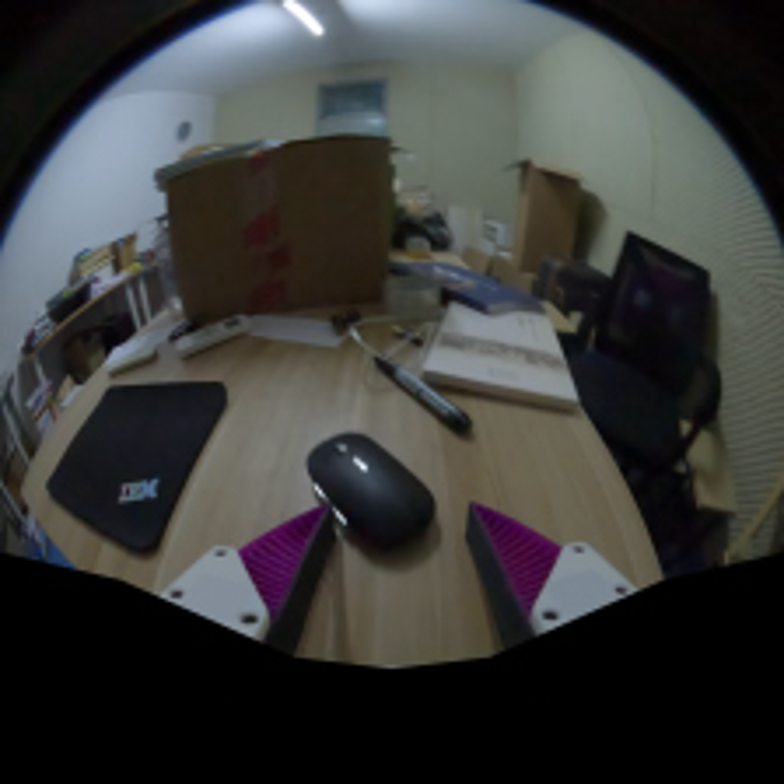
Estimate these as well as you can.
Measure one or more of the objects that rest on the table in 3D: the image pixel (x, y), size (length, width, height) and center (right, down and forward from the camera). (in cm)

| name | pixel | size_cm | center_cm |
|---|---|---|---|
| black computer mouse | [379, 498] | [8.9, 5.0, 3.2] | [-1.6, 6.8, 19.7] |

